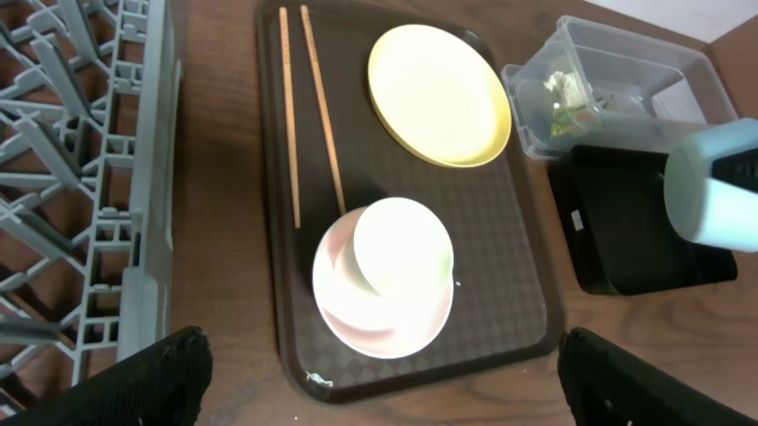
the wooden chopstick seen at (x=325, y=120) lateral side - left
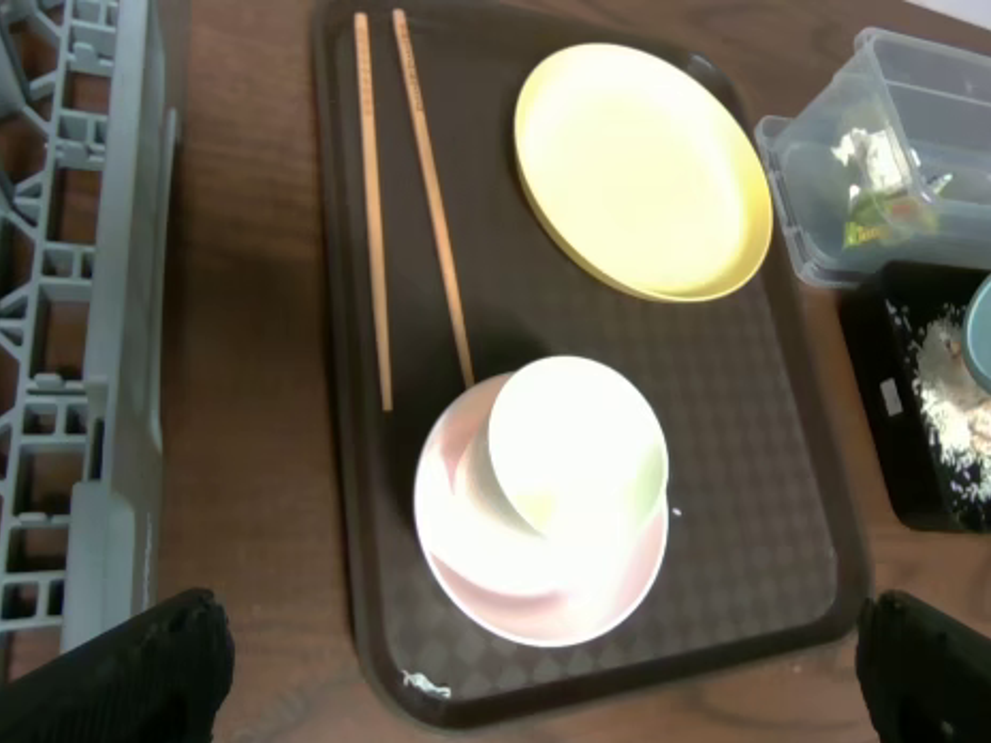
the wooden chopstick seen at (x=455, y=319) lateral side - left
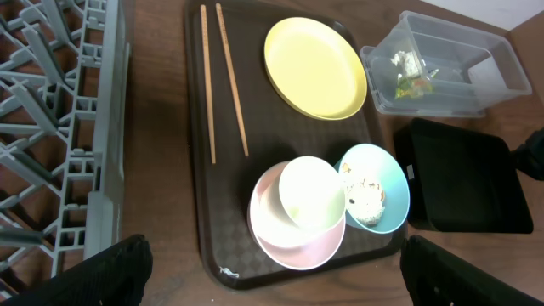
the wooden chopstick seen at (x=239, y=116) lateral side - left
